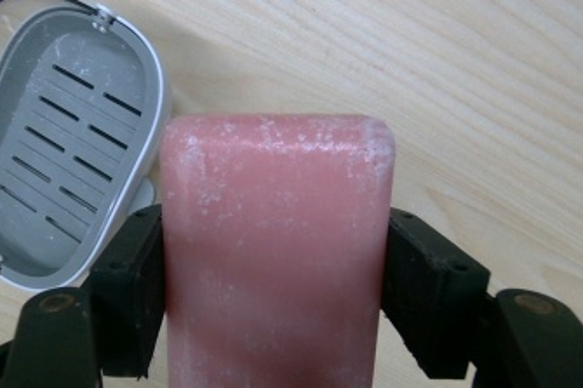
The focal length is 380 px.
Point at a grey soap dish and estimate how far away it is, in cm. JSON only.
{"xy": [35, 153], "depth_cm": 18.4}
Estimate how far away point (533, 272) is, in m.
0.222
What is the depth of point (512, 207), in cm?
21.7
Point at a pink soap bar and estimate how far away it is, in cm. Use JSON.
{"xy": [275, 180], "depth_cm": 7.8}
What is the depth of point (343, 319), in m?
0.084
